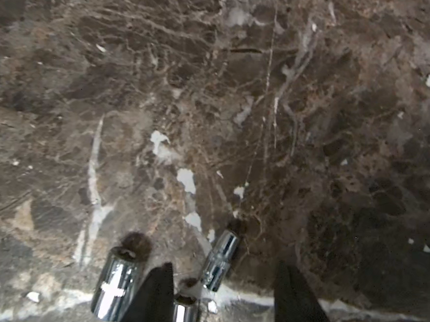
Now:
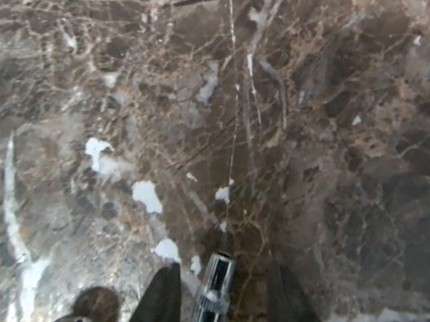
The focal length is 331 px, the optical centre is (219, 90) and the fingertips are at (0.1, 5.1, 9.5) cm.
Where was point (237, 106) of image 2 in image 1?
[261, 132]
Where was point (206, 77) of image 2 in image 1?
[243, 107]
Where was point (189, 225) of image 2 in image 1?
[211, 206]
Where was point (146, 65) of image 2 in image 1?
[203, 89]
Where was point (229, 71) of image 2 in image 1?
[260, 106]
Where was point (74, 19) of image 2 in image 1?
[159, 45]
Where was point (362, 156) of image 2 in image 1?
[343, 188]
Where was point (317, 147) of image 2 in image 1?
[312, 175]
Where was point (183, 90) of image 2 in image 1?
[225, 112]
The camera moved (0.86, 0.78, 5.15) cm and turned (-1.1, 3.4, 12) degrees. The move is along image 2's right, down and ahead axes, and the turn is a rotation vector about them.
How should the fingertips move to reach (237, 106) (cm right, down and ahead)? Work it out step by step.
Same point in image 1: (261, 132)
Lens distortion: small, but non-square pixels can throw off triangulation
Depth by eye ≈ 12.6 cm
Right of the camera = (x − centre x) × depth / focal length = (237 − 219) × 12.6 / 331 = 0.7 cm
Down from the camera = (y − centre y) × depth / focal length = (106 − 90) × 12.6 / 331 = 0.6 cm
From the fingertips = (right, down, depth) − fingertips = (0.7, 0.6, 12.6) − (0.1, 5.1, 9.5) = (0.6, -4.5, 3.1) cm
Between the fingers? no
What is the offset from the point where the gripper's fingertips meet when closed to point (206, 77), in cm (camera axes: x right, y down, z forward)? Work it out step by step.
Same point in image 1: (243, 107)
Lens distortion: small
Corrected for the turn = (243, 107) rotated by (1.1, -3.4, -12) degrees = (226, 97)
Shift in x = 226 − 206 = 20 px
Pixels from centre = 226 − 219 = 7 px
Depth = (focal length × move right − pixels from centre × move ahead) / shift = (331 × 0.86 − 7 × 5.15) / 20 = (284.66 − 36.05) / 20 = 248.61 / 20 = 12.4 cm
Right of the camera = (x − centre x) × depth / focal length = (206 − 219) × 12.4 / 331 = -0.5 cm
Down from the camera = (y − centre y) × depth / focal length = (77 − 90) × 12.4 / 331 = -0.5 cm
From the fingertips = (right, down, depth) − fingertips = (-0.5, -0.5, 12.4) − (0.1, 5.1, 9.5) = (-0.6, -5.6, 2.9) cm
Between the fingers? no
